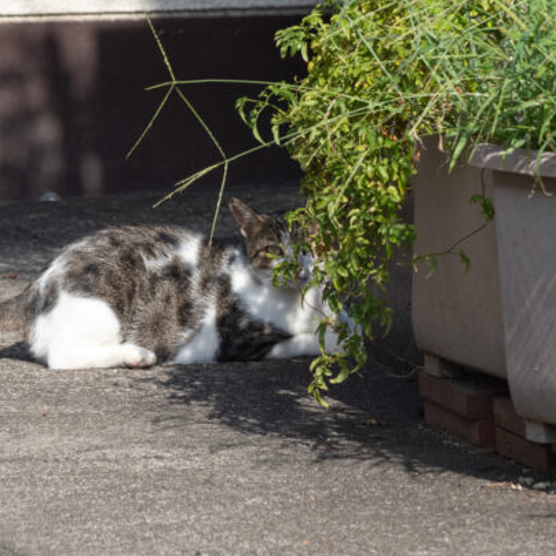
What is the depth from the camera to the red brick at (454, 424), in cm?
862.9
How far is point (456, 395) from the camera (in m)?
8.544
